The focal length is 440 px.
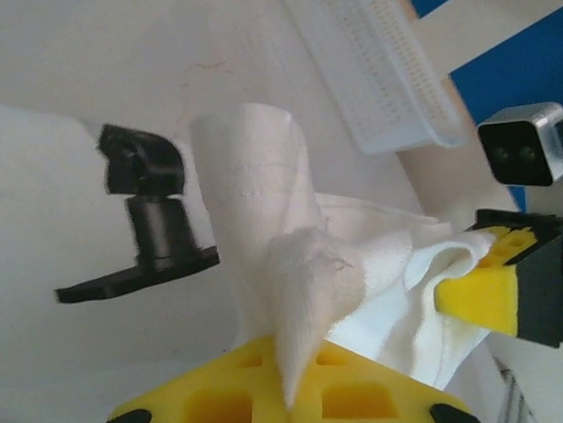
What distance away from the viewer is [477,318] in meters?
0.210

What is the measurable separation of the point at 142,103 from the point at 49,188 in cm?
10.4

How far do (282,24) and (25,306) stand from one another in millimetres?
495

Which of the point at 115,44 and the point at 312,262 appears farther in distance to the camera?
the point at 115,44

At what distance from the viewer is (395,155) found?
720mm

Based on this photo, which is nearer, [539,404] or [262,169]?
[262,169]

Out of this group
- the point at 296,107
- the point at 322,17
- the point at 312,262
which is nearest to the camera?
the point at 312,262

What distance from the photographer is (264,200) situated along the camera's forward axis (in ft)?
0.316

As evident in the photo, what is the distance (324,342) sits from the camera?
0.086 metres

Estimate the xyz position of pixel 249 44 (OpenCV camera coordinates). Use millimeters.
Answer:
(-35, -181, 468)

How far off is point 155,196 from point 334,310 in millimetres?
169

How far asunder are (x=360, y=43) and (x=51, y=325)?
480 millimetres

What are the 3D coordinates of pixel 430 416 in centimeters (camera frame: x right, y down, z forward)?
(2.1, 2.9, 6.2)

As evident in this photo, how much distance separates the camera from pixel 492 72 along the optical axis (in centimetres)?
69.6

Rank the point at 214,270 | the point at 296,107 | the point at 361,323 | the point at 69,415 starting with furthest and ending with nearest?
1. the point at 296,107
2. the point at 214,270
3. the point at 69,415
4. the point at 361,323

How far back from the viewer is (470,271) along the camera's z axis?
20.9 centimetres

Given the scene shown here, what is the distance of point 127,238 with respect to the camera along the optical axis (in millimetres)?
244

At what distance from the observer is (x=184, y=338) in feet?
0.806

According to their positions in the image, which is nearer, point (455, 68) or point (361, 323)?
point (361, 323)

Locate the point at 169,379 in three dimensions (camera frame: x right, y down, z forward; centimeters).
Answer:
(-5.8, 8.7, 22.9)

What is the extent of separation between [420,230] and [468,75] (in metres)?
0.610

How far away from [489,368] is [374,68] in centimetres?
46.5

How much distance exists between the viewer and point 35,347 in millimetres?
185
